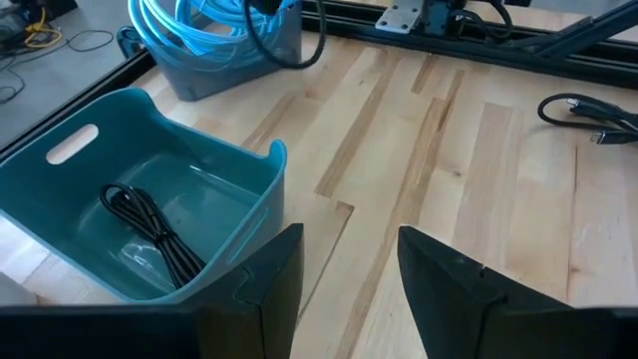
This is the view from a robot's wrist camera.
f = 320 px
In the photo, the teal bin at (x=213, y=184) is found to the left of the gripper.
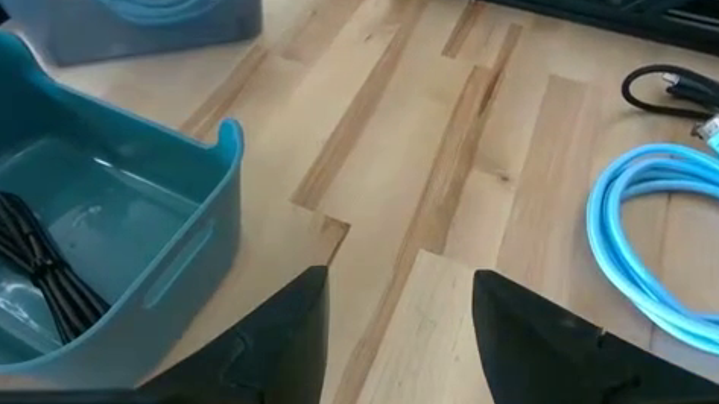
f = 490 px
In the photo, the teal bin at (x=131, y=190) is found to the left of the gripper.
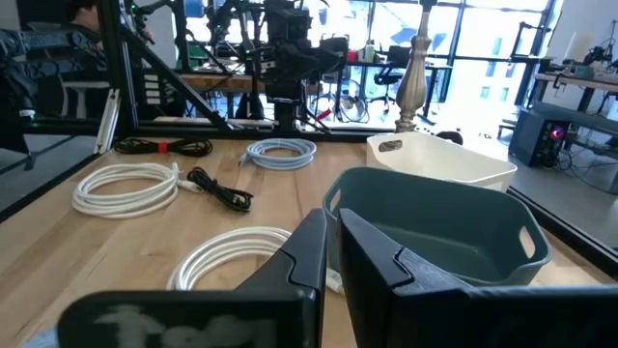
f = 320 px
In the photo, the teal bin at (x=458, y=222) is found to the right of the gripper.
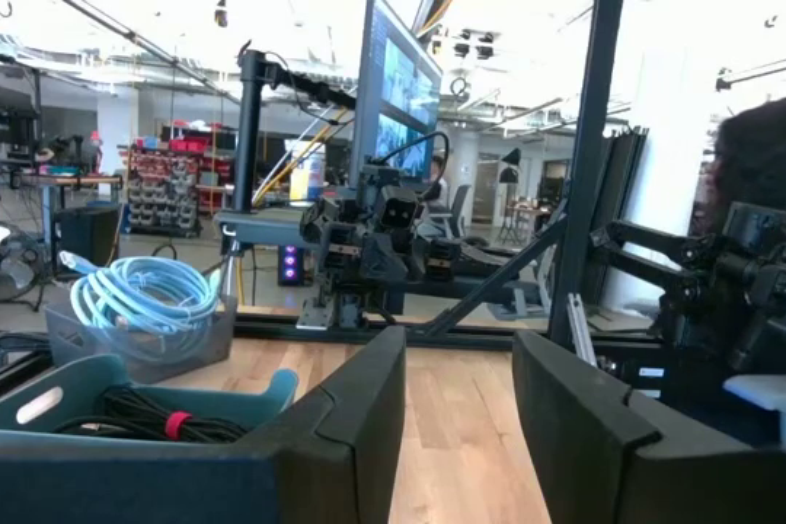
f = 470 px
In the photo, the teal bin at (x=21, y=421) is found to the left of the gripper.
